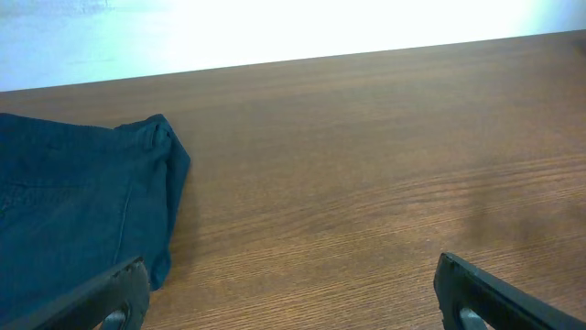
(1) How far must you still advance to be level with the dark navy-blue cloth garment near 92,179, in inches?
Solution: 7 in
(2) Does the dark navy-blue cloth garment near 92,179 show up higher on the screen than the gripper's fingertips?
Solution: yes
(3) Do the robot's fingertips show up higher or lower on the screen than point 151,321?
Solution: higher
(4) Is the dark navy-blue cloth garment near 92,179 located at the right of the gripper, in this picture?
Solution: no
